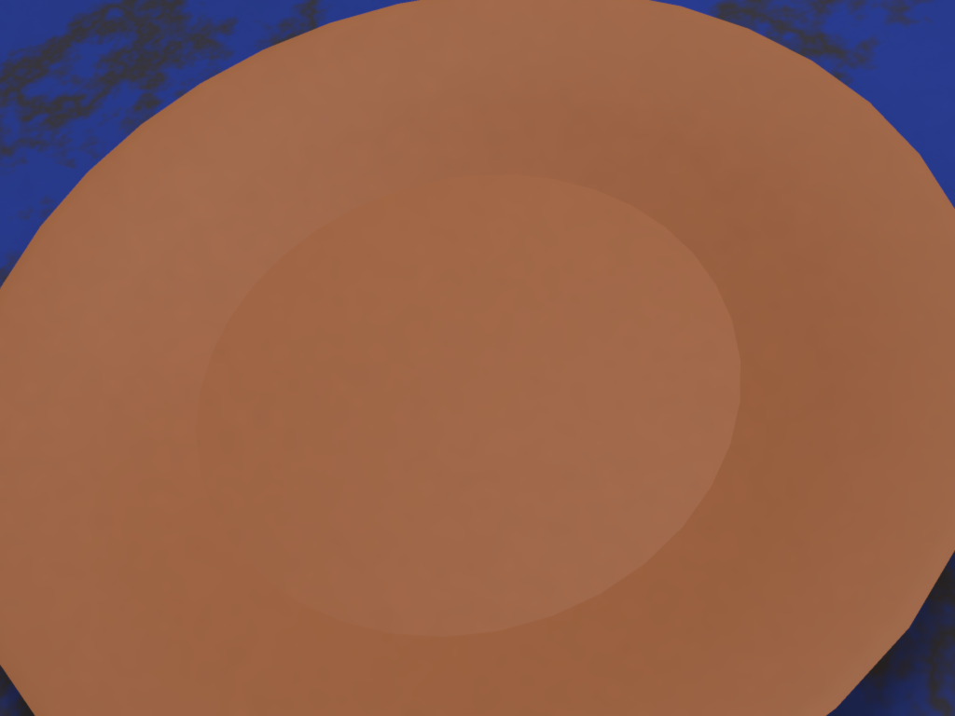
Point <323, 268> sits 10 in from the camera.
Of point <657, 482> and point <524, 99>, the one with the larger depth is point <524, 99>.
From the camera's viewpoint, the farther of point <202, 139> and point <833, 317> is point <202, 139>.
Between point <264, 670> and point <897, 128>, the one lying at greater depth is point <897, 128>.
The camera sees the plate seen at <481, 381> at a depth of 9 in.
